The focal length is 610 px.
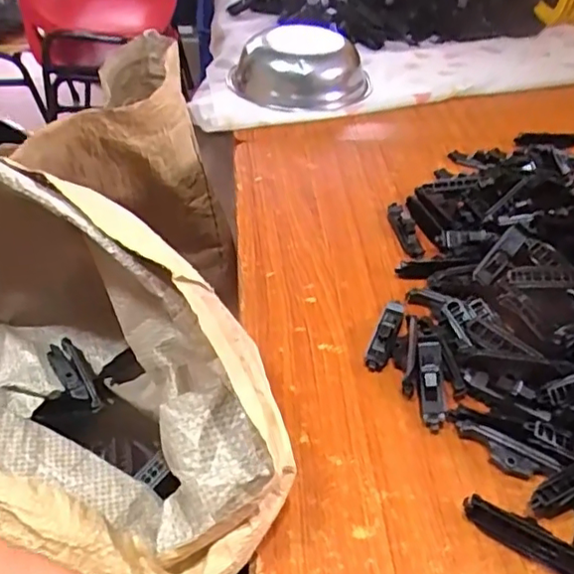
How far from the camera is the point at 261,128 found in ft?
2.471

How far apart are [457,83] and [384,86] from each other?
97mm

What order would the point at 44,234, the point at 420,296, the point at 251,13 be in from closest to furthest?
the point at 44,234 < the point at 420,296 < the point at 251,13

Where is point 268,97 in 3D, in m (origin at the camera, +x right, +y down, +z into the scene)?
(-0.025, -0.254, 0.817)

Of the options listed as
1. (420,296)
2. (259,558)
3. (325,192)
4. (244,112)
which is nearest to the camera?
(259,558)

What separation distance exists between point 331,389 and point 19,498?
231 millimetres

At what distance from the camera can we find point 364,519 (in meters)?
0.401

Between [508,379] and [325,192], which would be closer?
[508,379]

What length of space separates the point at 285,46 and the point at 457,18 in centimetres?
32.6

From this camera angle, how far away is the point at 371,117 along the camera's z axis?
2.621 ft

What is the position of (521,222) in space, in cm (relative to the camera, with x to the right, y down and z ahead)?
(21.7, -5.9, 56.2)

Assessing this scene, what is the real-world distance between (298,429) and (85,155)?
42.3 cm

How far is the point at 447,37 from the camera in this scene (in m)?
0.987

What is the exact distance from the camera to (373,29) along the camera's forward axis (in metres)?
0.965

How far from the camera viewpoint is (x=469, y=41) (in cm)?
97.3

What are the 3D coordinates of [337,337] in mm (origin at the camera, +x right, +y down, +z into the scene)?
(42, 42, 514)

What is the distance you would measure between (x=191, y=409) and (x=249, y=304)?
0.497 ft

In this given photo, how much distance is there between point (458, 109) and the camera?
2.620ft

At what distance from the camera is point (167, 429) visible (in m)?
0.401

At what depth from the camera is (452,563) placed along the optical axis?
0.381m

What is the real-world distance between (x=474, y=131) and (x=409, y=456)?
1.541 ft

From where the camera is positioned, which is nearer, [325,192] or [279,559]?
[279,559]
